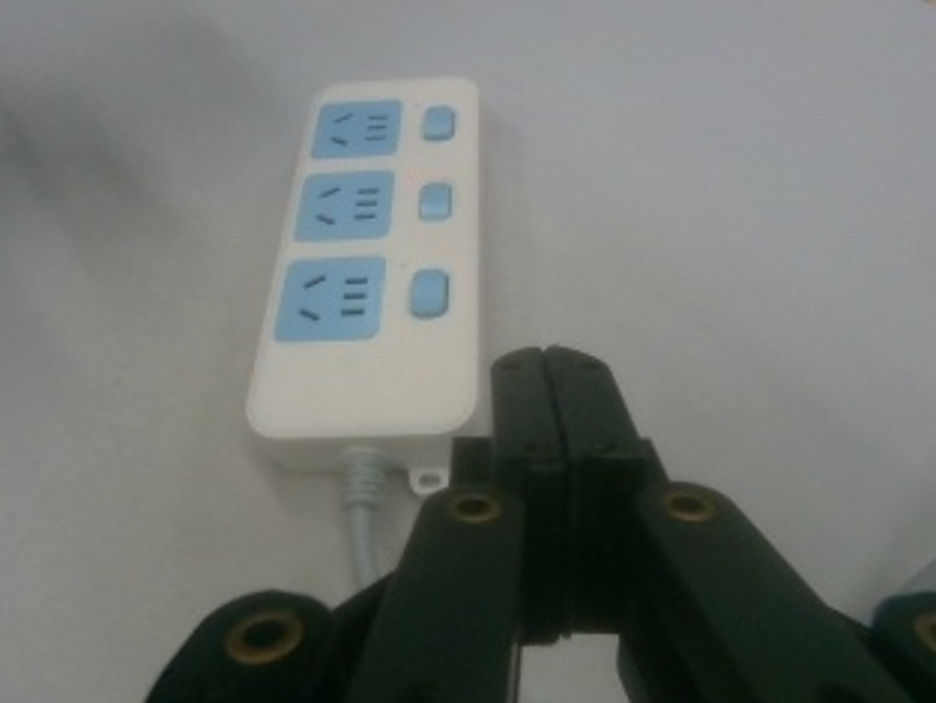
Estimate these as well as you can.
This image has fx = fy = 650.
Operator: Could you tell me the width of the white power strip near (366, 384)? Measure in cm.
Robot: 7.1 cm
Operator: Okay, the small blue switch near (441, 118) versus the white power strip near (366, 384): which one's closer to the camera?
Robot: The white power strip
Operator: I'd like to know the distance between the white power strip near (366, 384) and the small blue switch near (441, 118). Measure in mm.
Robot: 119 mm
